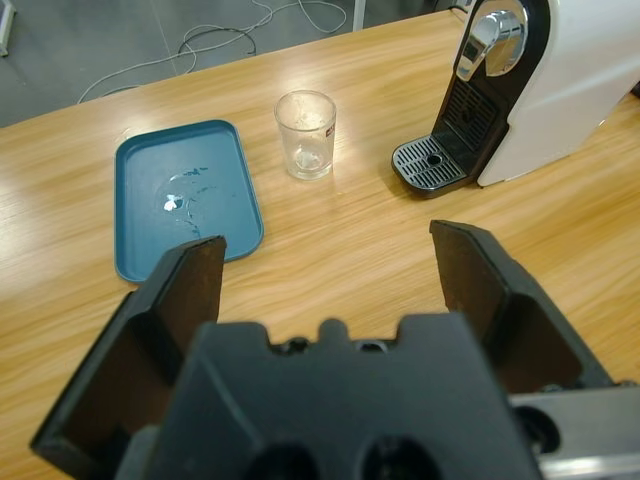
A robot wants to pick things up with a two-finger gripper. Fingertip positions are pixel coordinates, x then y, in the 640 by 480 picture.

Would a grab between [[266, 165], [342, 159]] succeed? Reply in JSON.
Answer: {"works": false, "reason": "misses"}

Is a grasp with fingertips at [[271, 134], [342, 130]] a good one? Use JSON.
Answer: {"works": true}

